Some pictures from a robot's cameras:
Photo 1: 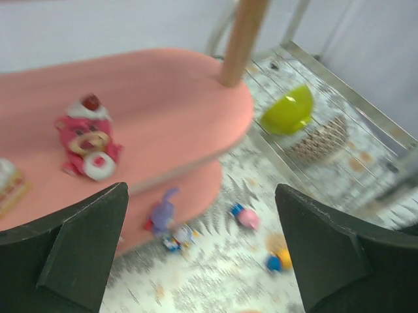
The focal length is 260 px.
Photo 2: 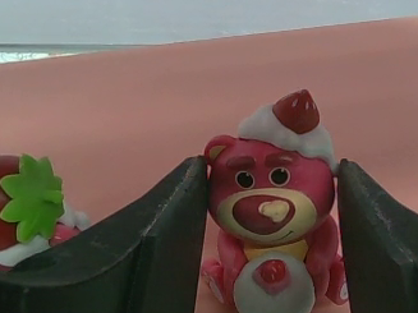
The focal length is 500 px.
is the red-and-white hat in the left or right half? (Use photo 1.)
Left.

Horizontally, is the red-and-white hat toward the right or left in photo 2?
Right.

